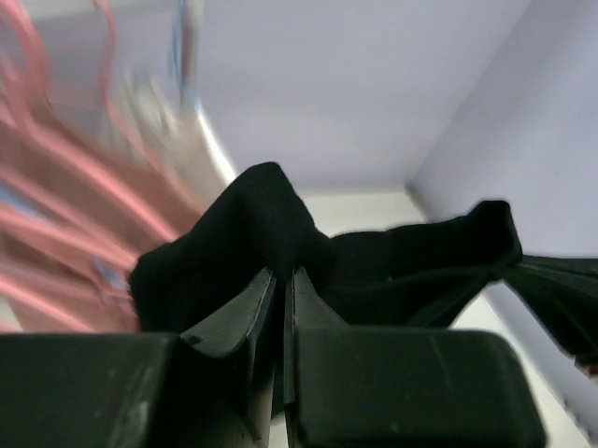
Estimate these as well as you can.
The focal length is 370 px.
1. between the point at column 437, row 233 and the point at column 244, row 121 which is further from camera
the point at column 244, row 121
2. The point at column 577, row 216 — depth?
~70.8 centimetres
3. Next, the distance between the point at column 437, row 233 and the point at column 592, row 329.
~11.5 centimetres
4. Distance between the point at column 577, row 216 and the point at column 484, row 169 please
~23.0 centimetres
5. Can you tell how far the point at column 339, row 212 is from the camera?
~88.6 centimetres
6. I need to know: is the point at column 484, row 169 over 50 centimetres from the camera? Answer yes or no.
yes
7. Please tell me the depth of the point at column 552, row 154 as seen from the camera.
~73.7 centimetres
